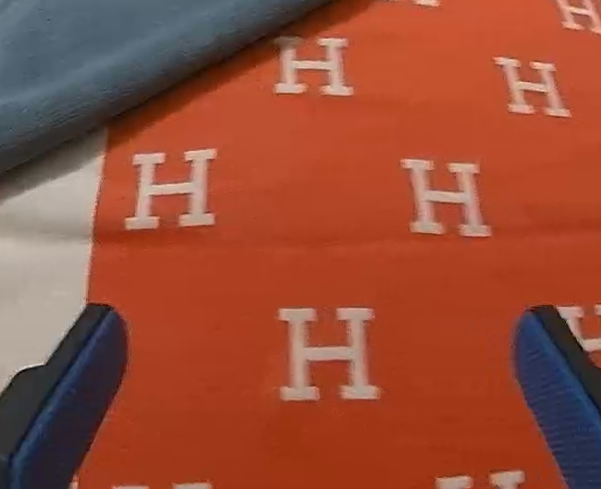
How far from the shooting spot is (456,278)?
295 mm

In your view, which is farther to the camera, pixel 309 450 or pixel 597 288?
pixel 597 288

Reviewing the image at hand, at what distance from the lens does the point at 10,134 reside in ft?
0.900

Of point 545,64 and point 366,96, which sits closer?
point 366,96

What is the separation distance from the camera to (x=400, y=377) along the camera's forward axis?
27.3cm

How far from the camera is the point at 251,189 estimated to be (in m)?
0.303

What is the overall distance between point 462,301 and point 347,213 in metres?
0.078

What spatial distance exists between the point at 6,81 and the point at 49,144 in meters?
0.055

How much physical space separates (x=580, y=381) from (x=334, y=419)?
0.188 m

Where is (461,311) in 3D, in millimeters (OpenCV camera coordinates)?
(84, 37, 289)

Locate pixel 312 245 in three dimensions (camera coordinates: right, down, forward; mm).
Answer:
(6, 1, 295)

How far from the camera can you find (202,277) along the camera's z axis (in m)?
0.283

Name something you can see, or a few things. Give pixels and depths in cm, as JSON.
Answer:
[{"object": "towel", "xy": [124, 27], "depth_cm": 32.1}]

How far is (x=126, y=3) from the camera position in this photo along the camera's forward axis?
330 millimetres

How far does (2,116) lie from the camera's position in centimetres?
27.6

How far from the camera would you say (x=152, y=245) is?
286 millimetres

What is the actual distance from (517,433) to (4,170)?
0.304 meters

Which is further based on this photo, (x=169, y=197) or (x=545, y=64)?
(x=545, y=64)
